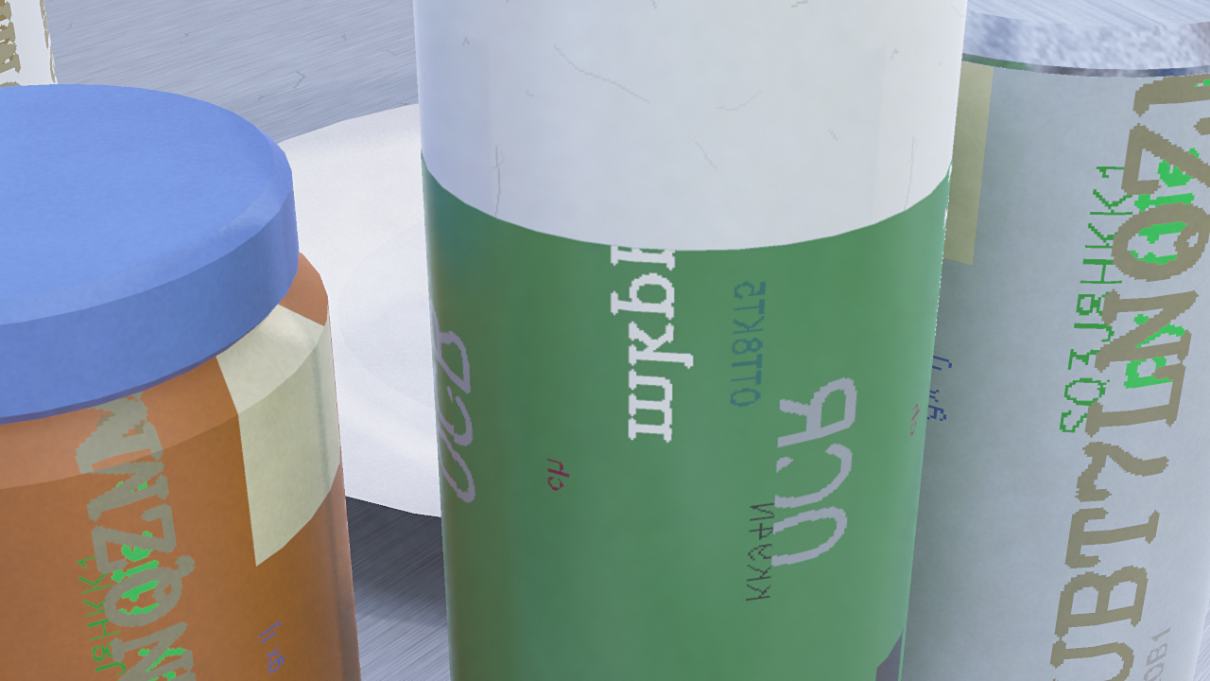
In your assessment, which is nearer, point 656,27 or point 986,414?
point 656,27

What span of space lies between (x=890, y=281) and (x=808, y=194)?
1.7 cm

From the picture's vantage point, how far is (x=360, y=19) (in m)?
0.605

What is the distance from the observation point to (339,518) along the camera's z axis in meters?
0.233

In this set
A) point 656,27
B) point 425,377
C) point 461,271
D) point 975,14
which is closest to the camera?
point 656,27

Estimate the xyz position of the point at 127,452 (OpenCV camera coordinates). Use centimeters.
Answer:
(-5.3, 1.2, 19.3)

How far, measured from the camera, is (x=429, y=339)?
1.278ft

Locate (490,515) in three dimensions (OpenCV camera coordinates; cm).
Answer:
(-1.3, 2.0, 19.8)

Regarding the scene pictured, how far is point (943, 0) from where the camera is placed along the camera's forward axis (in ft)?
0.574

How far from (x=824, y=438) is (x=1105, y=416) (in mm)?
62

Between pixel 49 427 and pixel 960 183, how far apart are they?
11.4 cm

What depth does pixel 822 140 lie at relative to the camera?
16.9 centimetres

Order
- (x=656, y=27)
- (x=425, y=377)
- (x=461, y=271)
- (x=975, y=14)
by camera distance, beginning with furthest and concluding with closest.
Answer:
(x=425, y=377) → (x=975, y=14) → (x=461, y=271) → (x=656, y=27)

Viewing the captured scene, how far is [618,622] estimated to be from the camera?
0.195m

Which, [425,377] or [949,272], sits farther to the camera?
[425,377]

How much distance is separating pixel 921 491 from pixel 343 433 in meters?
0.135

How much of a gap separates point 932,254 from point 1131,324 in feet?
0.157

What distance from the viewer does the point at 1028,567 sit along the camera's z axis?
0.243 meters

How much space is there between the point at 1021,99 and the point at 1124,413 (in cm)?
4.7

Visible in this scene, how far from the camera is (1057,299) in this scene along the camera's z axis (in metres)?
0.223

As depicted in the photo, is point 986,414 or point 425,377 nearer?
point 986,414

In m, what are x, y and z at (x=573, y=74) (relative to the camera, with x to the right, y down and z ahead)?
(-0.003, -0.025, 0.166)

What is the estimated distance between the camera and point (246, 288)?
20.2 cm
